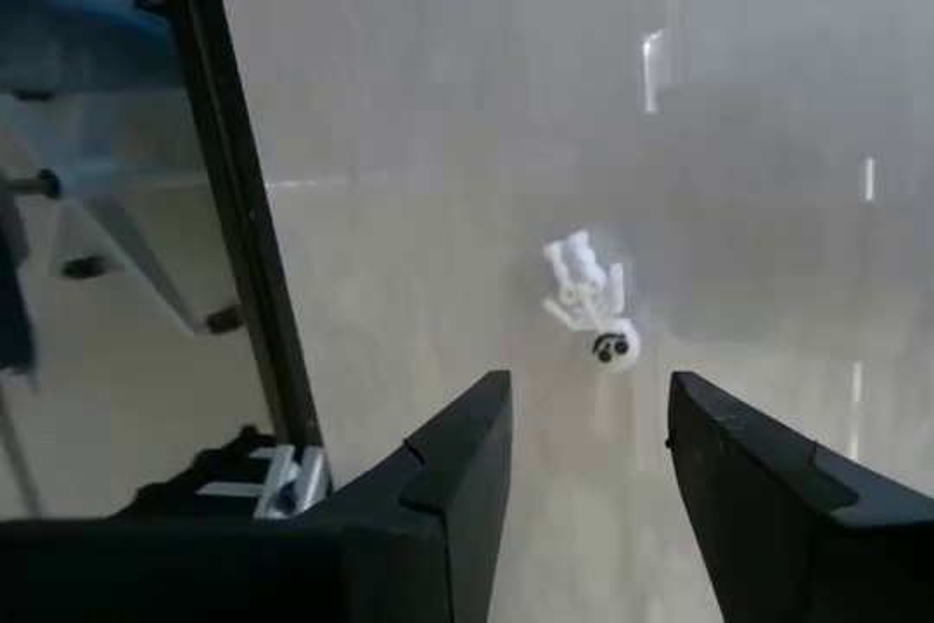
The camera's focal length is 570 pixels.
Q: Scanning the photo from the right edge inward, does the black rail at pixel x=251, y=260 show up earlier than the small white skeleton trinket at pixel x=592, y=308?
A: no
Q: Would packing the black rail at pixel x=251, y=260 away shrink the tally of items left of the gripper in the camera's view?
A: yes
